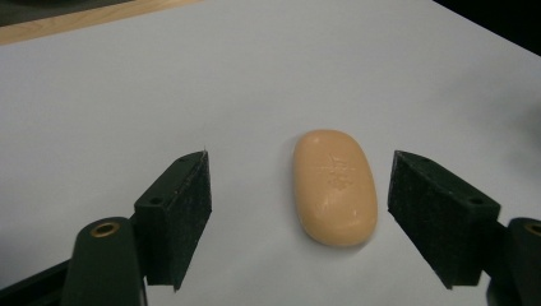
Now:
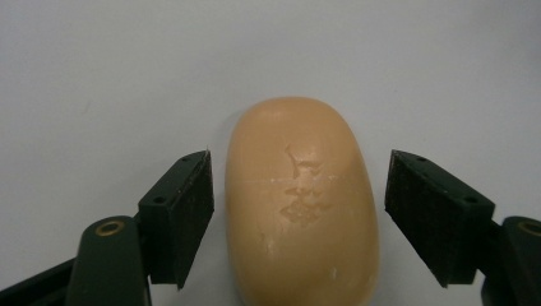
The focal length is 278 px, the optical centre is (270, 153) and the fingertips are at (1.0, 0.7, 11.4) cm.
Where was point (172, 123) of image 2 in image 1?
[251, 139]
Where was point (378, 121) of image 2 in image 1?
[380, 147]
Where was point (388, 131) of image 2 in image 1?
[387, 151]
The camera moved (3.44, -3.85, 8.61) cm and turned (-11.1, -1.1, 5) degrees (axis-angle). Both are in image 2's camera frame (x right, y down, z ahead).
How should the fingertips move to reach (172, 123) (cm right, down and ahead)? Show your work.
Match in image 1: (251, 139)
Lens distortion: small
Corrected for the turn = (251, 139) rotated by (11.1, 1.1, -5) degrees = (252, 85)
Disparity in x = 252 − 172 = 80 px
Pixels from centre = 252 − 270 = -18 px
Depth = (focal length × move right − pixels from centre × move ahead) ÷ disparity = (278 × 3.44 − (-18) × 8.61) ÷ 80 = (956.32 − (-154.98)) ÷ 80 = 1111.3 ÷ 80 = 13.9 cm
Right of the camera = (x − centre x) × depth ÷ focal length = (172 − 270) × 13.9 ÷ 278 = -4.9 cm
Down from the camera = (y − centre y) × depth ÷ focal length = (123 − 153) × 13.9 ÷ 278 = -1.5 cm
From the fingertips = (right, down, depth) − fingertips = (-4.9, -1.5, 13.9) − (1.0, 0.7, 11.4) = (-5.9, -2.2, 2.5) cm
Between the fingers? no
